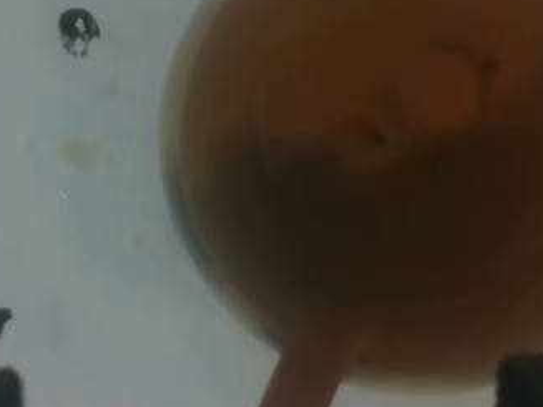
Seen from the camera, the point at (522, 153) lies at a depth of 6.4in.
The scene depth at the point at (236, 181) is 6.7in.
Of the point at (75, 288) and the point at (450, 314), the lower depth value goes to the point at (450, 314).
The distance between the camera and the point at (477, 364) comes out to 7.0in.
The distance of the point at (236, 181) from the point at (75, 288) is about 3.0in.
The distance between the camera and the point at (269, 143) comes out to 6.5in.
The depth of the point at (241, 161) is 6.6in.
